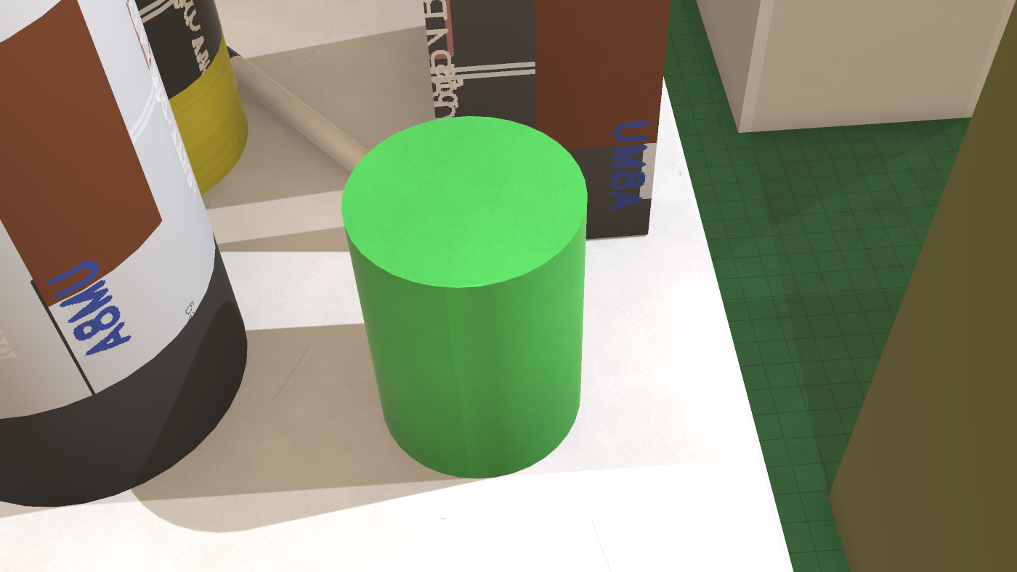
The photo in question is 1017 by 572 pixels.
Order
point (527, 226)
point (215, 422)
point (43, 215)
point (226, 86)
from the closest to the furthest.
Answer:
point (43, 215)
point (527, 226)
point (215, 422)
point (226, 86)

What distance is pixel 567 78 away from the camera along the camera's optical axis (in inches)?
11.22

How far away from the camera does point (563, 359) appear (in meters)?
0.258

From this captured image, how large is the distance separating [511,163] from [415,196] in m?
0.024

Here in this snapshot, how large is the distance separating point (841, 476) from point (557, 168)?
930 millimetres

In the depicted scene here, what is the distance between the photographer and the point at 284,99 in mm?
370

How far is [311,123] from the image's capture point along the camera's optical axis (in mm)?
361

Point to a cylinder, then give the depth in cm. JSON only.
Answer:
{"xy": [471, 289], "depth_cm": 22.2}

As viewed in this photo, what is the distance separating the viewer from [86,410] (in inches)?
9.92

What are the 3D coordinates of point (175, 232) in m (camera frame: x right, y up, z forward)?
(-0.078, 0.012, 0.249)

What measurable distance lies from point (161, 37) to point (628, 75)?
0.135m

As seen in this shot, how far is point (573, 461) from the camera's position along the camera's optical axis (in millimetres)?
280

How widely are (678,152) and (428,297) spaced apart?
160 mm

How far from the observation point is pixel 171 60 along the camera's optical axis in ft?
1.035

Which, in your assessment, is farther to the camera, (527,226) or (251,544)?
(251,544)

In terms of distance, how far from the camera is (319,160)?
361mm

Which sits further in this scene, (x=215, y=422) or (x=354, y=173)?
(x=215, y=422)

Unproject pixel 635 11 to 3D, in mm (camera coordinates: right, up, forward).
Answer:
(32, 69, 271)
